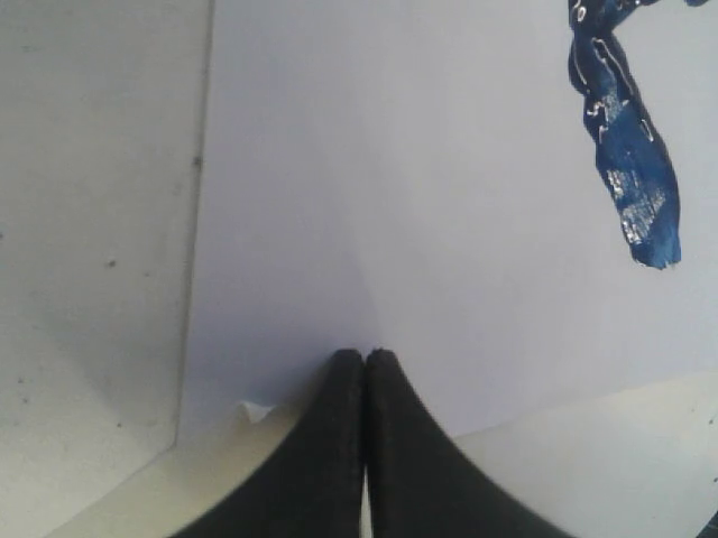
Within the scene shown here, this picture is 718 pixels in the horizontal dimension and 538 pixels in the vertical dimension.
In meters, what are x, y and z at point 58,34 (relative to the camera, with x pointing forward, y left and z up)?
(0.086, 0.046, 0.032)

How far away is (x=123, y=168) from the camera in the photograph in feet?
0.314

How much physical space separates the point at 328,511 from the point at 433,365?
0.277ft

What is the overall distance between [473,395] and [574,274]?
0.156ft

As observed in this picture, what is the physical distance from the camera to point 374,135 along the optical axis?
0.390 ft

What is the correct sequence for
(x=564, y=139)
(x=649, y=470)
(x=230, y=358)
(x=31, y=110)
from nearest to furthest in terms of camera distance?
1. (x=31, y=110)
2. (x=230, y=358)
3. (x=564, y=139)
4. (x=649, y=470)

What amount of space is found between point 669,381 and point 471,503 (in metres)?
0.180

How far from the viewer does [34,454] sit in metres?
0.100

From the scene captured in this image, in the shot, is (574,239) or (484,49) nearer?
(484,49)

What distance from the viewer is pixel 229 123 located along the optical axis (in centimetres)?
10.3

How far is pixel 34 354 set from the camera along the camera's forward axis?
96 mm

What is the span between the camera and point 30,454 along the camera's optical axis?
0.326 feet

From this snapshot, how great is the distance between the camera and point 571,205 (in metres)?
0.156

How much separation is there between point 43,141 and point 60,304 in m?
0.028

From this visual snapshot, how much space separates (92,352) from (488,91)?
0.333 feet

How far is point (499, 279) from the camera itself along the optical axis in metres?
0.149

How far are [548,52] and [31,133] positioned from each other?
11.5 cm

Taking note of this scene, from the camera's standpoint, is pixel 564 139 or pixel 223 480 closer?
pixel 223 480

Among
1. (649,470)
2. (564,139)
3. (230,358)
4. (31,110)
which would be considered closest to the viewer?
(31,110)

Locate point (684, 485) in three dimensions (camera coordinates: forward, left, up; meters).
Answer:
(0.244, -0.144, -0.106)

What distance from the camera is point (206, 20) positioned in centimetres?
9.6

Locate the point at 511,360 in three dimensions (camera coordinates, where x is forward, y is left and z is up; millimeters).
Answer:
(159, -44, -33)

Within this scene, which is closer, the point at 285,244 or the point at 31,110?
the point at 31,110
